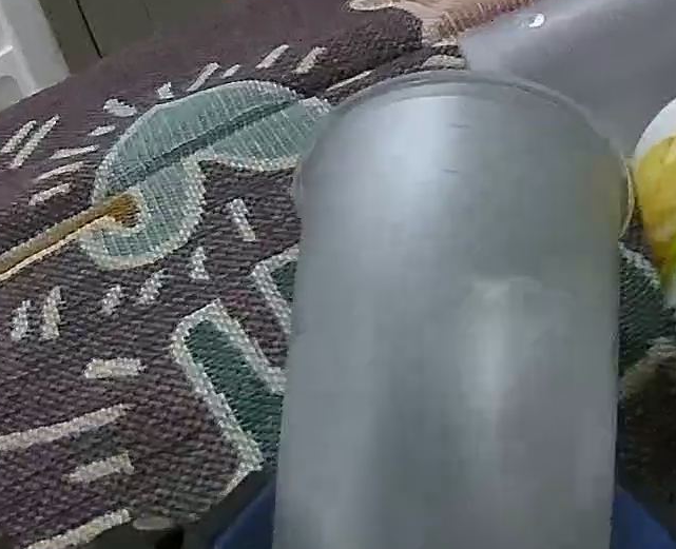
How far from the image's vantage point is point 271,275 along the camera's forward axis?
265 millimetres

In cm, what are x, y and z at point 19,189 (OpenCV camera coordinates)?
(-15.0, -4.0, 34.5)

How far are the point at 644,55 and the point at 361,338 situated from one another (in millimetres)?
149

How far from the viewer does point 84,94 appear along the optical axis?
40.4cm

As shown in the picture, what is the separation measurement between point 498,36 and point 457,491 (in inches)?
6.79

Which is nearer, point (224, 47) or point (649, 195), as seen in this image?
point (649, 195)

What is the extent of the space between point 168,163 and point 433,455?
0.760 feet

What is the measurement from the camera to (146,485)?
220 mm

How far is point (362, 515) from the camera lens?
0.394ft

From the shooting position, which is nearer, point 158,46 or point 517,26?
point 517,26

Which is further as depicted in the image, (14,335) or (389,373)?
(14,335)

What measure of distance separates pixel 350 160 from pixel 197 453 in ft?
0.355

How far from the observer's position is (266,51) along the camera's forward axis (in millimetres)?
367

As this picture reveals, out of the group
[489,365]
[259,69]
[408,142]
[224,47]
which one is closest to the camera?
[489,365]

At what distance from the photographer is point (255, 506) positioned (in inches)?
4.96

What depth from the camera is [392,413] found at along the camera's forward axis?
0.412ft

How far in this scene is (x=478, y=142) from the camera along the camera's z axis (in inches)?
5.80

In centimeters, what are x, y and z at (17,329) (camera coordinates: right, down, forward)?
(-12.2, 1.9, 27.8)

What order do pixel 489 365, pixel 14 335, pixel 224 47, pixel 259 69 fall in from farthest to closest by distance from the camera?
pixel 224 47 → pixel 259 69 → pixel 14 335 → pixel 489 365

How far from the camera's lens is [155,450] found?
22.8 cm

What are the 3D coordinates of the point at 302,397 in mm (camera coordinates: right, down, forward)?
(-7, 22, 138)

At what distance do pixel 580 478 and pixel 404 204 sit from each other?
0.059 m

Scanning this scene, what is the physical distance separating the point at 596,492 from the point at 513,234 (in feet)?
0.158
